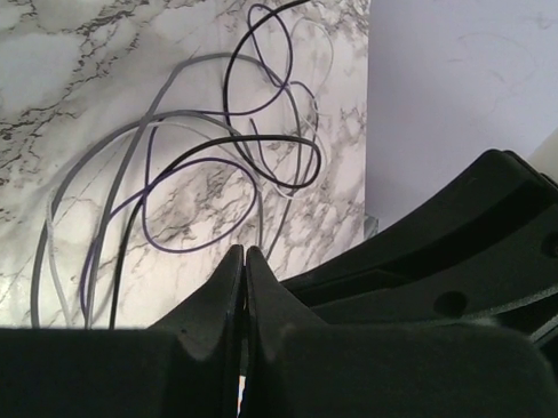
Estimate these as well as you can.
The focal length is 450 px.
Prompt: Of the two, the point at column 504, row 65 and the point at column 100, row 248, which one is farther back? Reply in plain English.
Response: Probably the point at column 504, row 65.

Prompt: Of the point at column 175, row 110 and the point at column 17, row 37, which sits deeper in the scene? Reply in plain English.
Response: The point at column 175, row 110 is more distant.

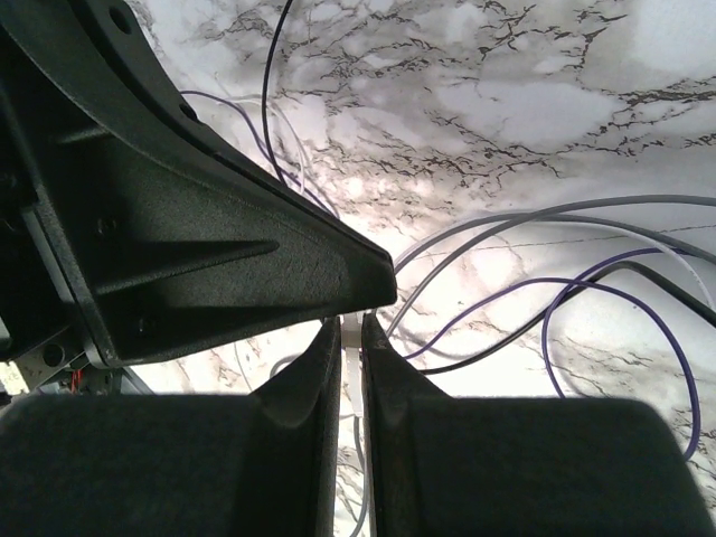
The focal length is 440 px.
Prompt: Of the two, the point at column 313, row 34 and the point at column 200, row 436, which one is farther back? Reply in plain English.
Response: Probably the point at column 313, row 34.

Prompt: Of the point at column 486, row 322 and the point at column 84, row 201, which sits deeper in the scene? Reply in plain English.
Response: The point at column 486, row 322 is more distant.

